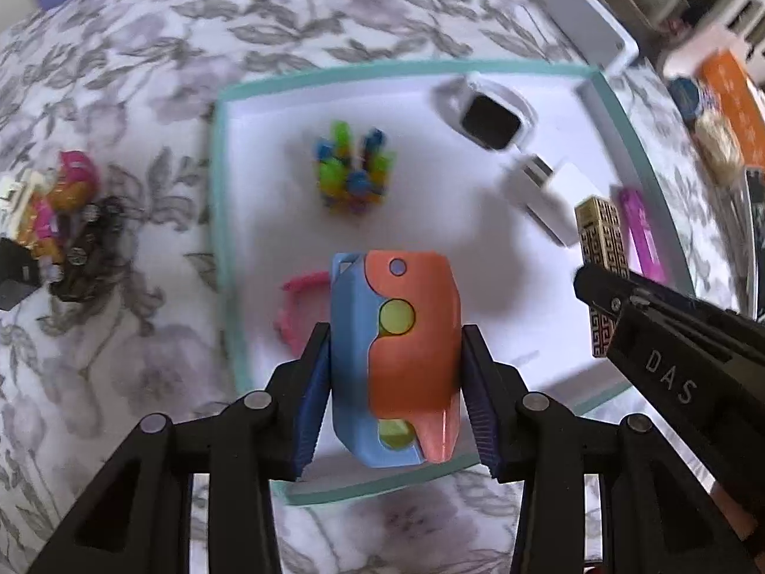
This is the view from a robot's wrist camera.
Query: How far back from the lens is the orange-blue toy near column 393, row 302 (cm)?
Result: 10.4
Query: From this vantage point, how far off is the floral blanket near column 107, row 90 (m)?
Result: 0.207
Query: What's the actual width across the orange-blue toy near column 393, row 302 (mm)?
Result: 39
